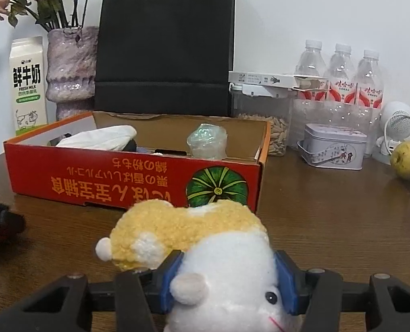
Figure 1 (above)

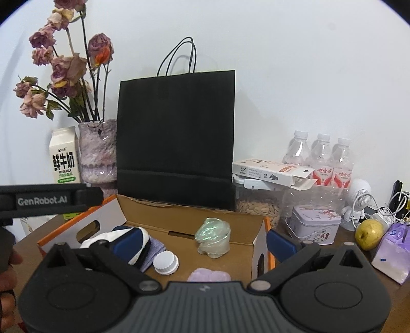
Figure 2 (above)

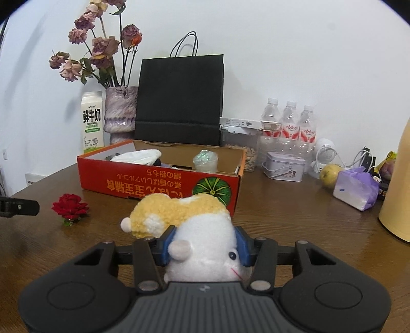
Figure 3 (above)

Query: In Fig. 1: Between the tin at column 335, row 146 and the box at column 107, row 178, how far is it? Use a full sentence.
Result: In the real scene, the box at column 107, row 178 and the tin at column 335, row 146 are separated by 0.362 meters, point to point.
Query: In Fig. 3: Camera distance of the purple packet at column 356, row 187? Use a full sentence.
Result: The camera is separated from the purple packet at column 356, row 187 by 0.339 meters.
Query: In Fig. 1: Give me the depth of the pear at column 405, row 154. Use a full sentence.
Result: Seen from the camera, the pear at column 405, row 154 lies at a depth of 0.417 meters.
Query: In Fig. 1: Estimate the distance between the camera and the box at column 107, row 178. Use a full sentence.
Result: The camera is separated from the box at column 107, row 178 by 0.301 meters.
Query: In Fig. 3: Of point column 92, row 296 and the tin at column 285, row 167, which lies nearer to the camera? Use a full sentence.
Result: Of point column 92, row 296 and the tin at column 285, row 167, the shallower in depth is point column 92, row 296.
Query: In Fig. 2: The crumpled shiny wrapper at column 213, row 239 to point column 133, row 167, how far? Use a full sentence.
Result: The vector from the crumpled shiny wrapper at column 213, row 239 to point column 133, row 167 has a length of 0.226 meters.
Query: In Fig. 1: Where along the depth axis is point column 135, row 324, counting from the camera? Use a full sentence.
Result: Seen from the camera, point column 135, row 324 lies at a depth of 0.063 meters.
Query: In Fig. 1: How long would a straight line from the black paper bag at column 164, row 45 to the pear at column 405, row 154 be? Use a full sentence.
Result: The black paper bag at column 164, row 45 and the pear at column 405, row 154 sit about 0.451 meters from each other.
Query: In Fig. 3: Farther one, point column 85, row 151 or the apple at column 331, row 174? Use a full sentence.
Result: In terms of distance to the camera, between point column 85, row 151 and the apple at column 331, row 174 the larger belongs to point column 85, row 151.
